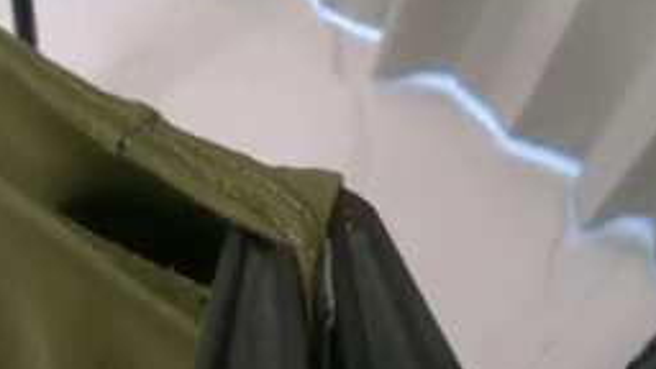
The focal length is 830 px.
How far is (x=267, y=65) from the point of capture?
146.0cm

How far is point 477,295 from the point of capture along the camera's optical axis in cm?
125.5

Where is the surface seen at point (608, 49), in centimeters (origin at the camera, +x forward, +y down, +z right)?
(127.6, -19.3, 40.2)

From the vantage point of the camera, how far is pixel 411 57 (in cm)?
146.3

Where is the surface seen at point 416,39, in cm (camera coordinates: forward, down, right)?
(143.6, -24.0, 14.2)

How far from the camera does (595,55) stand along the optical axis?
1.291m

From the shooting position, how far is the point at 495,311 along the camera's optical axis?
124.6 cm

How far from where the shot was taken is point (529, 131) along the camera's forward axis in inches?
56.35

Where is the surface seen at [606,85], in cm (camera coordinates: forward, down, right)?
(131.4, -14.6, 41.2)

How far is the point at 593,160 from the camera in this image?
1.370 metres

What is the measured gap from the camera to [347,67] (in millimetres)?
1500

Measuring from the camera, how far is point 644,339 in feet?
4.164
